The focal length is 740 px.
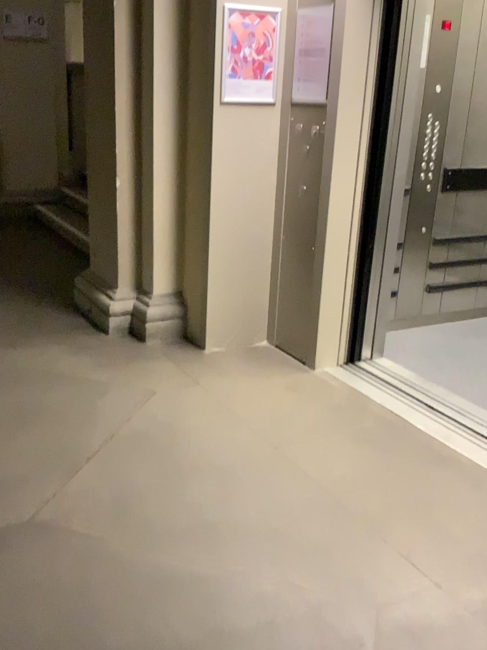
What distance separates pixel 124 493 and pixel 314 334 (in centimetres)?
161

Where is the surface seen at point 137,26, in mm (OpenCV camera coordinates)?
(-562, -1588, 3964)

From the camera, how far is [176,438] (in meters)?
3.13

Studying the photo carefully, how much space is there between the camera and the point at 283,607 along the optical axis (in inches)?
83.6

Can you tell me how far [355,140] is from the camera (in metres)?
3.61

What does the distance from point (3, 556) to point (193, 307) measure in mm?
2095

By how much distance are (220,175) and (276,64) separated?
0.62 meters

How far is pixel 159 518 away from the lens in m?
2.54

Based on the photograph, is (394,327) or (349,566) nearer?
(349,566)

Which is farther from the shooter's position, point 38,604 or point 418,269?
point 418,269

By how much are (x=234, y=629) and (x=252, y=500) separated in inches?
26.8

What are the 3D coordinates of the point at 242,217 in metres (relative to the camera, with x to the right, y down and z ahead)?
(-0.01, -0.59, 4.04)

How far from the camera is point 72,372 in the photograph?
12.3 ft

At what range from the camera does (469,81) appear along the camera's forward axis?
4288mm

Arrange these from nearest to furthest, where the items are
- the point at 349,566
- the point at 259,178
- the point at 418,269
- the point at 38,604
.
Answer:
the point at 38,604 < the point at 349,566 < the point at 259,178 < the point at 418,269

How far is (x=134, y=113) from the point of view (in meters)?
4.07

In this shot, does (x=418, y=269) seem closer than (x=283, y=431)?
No

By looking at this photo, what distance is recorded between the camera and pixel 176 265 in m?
4.18

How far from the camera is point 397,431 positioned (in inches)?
129

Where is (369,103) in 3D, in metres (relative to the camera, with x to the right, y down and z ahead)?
(0.61, -1.07, 3.59)

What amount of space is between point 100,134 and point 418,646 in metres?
3.41

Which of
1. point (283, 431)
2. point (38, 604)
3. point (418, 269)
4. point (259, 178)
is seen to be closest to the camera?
point (38, 604)

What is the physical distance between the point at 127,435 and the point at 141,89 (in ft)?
6.43
